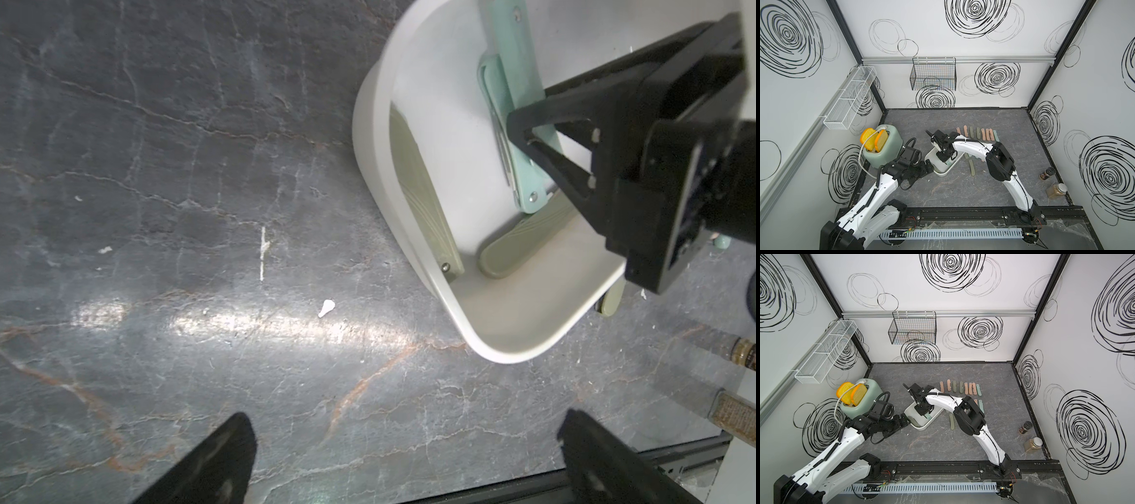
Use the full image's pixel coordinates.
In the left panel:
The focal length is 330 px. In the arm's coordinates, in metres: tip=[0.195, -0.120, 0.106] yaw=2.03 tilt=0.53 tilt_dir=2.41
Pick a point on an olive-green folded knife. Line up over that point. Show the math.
Olive-green folded knife: pixel (513, 242)
Going straight down, the gripper lands at: (320, 293)
Offset right in the picture: about 0.128 m
Offset up in the picture: about 0.011 m
Picture right, in the arm's axes = (cos(yaw), sin(yaw)) = (cos(2.03), sin(2.03)) = (-0.443, 0.896)
Picture up, in the arm's axes = (-sin(yaw), cos(yaw)) = (-0.896, -0.443)
Move = offset right * picture right + offset up * picture up = 0.128 * (-0.443, 0.896) + 0.011 * (-0.896, -0.443) = (-0.067, 0.110) m
Target = tip + move = (0.195, -0.120) + (-0.067, 0.110) = (0.128, -0.010) m
Distance to move = sqrt((-0.067)^2 + 0.110^2) = 0.129 m
Lined up before the move (within 0.02 m)? 0.129 >= 0.02, so no
